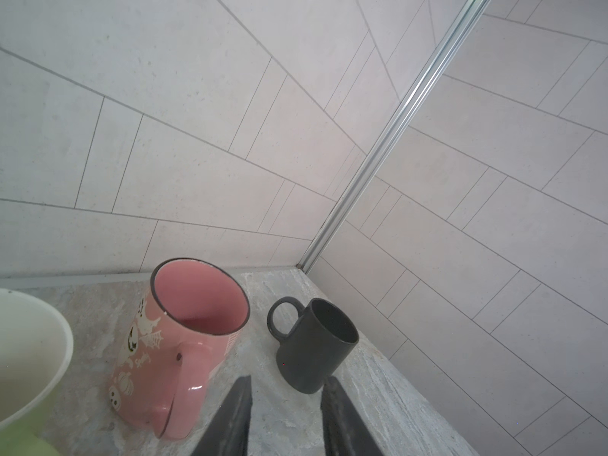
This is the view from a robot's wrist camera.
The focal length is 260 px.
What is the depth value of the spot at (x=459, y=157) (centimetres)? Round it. The distance from the camera to the spot at (x=459, y=157) is 61 centimetres.
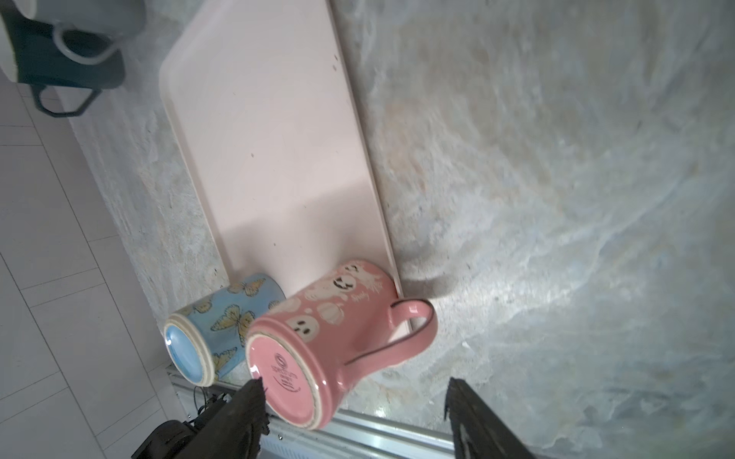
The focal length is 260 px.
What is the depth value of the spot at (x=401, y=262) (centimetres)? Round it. The distance from the camera to the spot at (x=401, y=262) is 24 centimetres.
